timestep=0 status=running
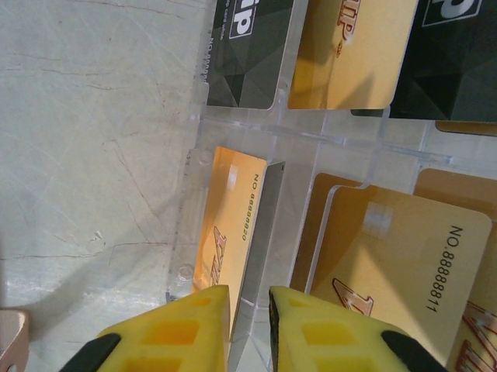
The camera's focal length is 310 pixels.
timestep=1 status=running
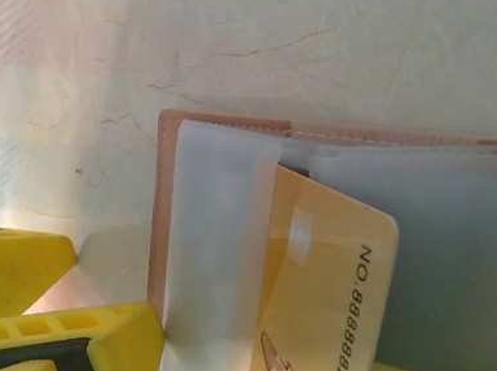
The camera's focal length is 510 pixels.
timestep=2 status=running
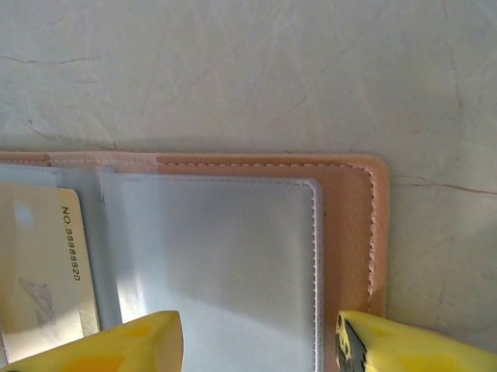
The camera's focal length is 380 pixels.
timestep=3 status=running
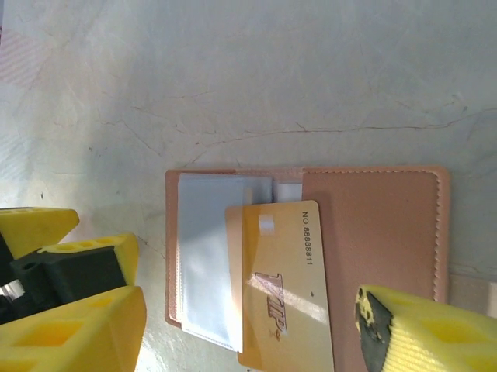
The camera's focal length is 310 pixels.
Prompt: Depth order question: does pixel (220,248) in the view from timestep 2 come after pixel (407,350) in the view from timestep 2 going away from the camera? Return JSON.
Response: {"estimate": true}

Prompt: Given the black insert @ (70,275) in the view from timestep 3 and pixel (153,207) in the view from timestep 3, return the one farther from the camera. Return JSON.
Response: {"estimate": "pixel (153,207) in the view from timestep 3"}

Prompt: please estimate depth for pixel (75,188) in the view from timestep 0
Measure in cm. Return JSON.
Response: {"estimate_cm": 14.6}

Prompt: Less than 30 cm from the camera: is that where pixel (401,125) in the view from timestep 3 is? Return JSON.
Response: {"estimate": true}

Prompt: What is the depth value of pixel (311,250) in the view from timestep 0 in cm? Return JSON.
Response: {"estimate_cm": 11.2}

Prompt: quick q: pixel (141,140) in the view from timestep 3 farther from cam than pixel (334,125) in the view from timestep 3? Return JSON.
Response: {"estimate": true}

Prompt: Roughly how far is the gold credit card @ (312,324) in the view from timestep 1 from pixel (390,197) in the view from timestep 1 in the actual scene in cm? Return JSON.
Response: {"estimate_cm": 2.9}

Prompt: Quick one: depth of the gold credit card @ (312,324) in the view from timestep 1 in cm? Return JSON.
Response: {"estimate_cm": 9.2}

